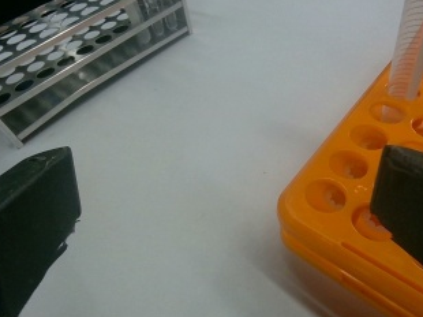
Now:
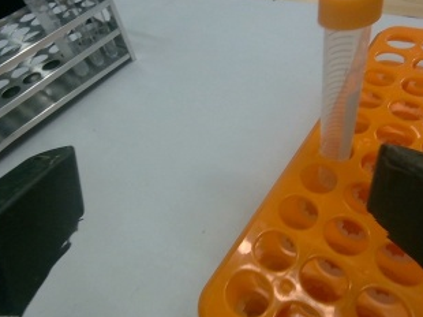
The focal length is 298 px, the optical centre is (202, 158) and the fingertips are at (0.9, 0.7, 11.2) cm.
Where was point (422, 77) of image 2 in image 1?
out of view
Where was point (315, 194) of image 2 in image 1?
[385, 123]
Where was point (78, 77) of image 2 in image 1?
[137, 45]
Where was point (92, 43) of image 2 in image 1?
[156, 13]
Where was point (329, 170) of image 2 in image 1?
[397, 106]
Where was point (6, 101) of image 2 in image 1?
[61, 68]
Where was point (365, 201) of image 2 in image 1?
out of view
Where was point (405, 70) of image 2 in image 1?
out of view
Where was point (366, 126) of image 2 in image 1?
out of view
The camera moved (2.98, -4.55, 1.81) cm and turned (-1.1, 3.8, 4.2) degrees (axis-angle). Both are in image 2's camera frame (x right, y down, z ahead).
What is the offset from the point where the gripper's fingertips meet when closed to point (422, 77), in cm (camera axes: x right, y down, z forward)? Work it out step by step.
In image 1: out of view, so can't triangulate
Estimated depth ≈ 18.1 cm
Right of the camera ≈ 13.5 cm
Down from the camera ≈ -5.0 cm
Offset = (right, down, depth) - fingertips = (13.5, -5.0, 18.1) - (0.9, 0.7, 11.2) = (12.6, -5.7, 6.9) cm
Would closing now pinch that exact spot? no
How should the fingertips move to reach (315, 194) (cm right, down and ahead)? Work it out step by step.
In image 1: (385, 123)
Lens distortion: small
Corrected for the turn = (385, 123) rotated by (1.1, -3.8, -4.2) degrees = (356, 106)
Parallax in y = 106 - 194 = -88 px
Pixels from centre = 106 - 158 = -52 px
Depth = (focal length × move down - pixels from centre × move ahead) / parallax = (298 × (-4.55) - (-52) × 1.81) / (-88) = (-1355.9 - (-94.12)) / (-88) = -1261.78 / (-88) = 14.3 cm
Right of the camera = (x - centre x) × depth / focal length = (315 - 202) × 14.3 / 298 = 5.4 cm
Down from the camera = (y - centre y) × depth / focal length = (194 - 158) × 14.3 / 298 = 1.7 cm
Offset = (right, down, depth) - fingertips = (5.4, 1.7, 14.3) - (0.9, 0.7, 11.2) = (4.5, 1.0, 3.1) cm
Would closing now pinch that exact spot? no
